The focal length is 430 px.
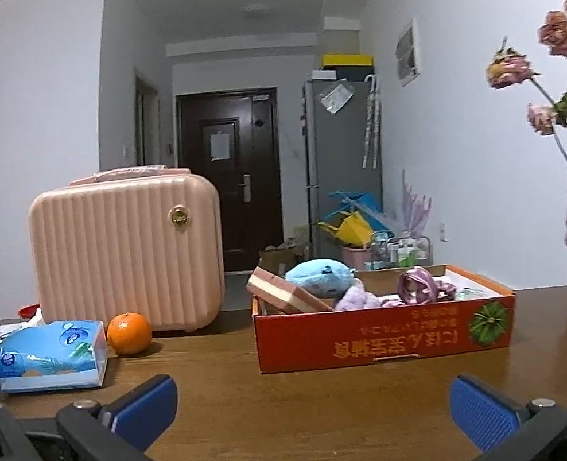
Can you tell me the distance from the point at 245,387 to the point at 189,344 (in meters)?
0.173

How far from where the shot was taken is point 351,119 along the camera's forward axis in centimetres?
320.9

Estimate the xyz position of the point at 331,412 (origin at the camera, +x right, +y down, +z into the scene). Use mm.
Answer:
(44, 172, 379)

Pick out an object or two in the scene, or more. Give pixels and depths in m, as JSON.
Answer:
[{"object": "blue tissue pack", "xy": [50, 354], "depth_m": 0.431}, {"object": "red cardboard box", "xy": [384, 345], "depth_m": 0.481}, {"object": "purple scrunchie", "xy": [414, 285], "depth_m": 0.498}, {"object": "pink ribbed case", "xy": [127, 250], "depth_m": 0.611}, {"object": "blue plush toy", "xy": [319, 274], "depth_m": 0.528}]

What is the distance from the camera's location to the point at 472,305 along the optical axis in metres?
0.480

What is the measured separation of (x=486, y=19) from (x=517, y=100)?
0.395 m

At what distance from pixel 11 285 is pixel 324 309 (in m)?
3.096

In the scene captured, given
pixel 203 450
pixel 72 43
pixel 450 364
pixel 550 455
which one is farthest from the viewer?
pixel 72 43

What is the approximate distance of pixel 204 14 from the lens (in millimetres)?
3827

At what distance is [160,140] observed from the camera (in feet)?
13.867

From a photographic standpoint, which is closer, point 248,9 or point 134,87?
point 134,87

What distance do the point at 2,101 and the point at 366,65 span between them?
2.862 meters

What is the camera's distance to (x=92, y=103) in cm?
267.6

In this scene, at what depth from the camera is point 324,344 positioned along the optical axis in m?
0.477

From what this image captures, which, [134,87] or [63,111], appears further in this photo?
[134,87]

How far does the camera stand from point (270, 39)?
4.546 metres

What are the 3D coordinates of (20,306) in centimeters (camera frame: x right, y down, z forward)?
(-200.0, 52.1, 277.5)

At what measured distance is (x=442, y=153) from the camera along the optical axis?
2005mm
